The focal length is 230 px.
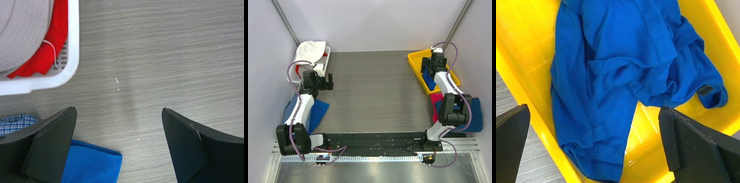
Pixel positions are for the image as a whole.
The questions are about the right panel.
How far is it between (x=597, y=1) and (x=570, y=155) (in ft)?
0.542

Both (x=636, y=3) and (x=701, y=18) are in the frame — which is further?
(x=701, y=18)

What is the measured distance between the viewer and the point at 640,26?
24.5 centimetres

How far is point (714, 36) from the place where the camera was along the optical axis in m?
0.290

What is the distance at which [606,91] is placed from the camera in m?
0.269

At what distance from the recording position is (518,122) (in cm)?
12.8

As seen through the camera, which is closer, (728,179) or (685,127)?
(728,179)

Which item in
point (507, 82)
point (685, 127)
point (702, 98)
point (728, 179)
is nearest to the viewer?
point (728, 179)

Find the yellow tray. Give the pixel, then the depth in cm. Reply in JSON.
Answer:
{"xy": [497, 21], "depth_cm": 26.4}

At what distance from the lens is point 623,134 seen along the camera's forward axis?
0.972 ft

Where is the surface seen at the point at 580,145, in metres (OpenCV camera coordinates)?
(-0.040, 0.057, 0.243)

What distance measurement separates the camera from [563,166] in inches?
8.85

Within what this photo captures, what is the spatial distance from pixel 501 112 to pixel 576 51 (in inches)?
4.55

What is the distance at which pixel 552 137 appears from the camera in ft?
0.732

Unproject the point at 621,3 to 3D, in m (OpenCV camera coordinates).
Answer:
(0.004, -0.093, 0.241)

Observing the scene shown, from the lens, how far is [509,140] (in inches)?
4.50

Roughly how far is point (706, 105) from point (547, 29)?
0.752 ft

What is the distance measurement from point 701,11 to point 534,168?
27.8 cm
